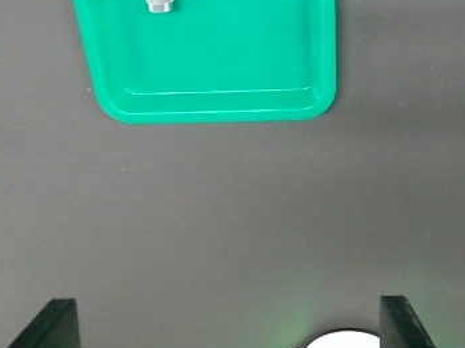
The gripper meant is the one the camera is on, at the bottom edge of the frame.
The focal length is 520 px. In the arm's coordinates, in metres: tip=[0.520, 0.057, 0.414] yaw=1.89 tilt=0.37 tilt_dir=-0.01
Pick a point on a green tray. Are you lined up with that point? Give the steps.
Green tray: pixel (240, 54)
Where the gripper would land: (302, 27)
Error right in the image ≈ -0.067 m
Error up in the image ≈ -0.030 m
Image right, in the arm's axes = (cos(yaw), sin(yaw)) = (cos(1.89), sin(1.89)) = (-0.314, 0.949)
Image up, in the arm's axes = (-sin(yaw), cos(yaw)) = (-0.949, -0.314)
Move = error right × image right + error up × image up = -0.067 × (-0.314, 0.949) + (-0.030) × (-0.949, -0.314) = (0.050, -0.054) m
Goal = tip + move = (0.520, 0.057) + (0.050, -0.054) = (0.570, 0.003) m
Distance to move = √(0.050² + (-0.054)²) = 0.074 m
Lined up (within 0.02 m)? 0.074 ≥ 0.02, so no
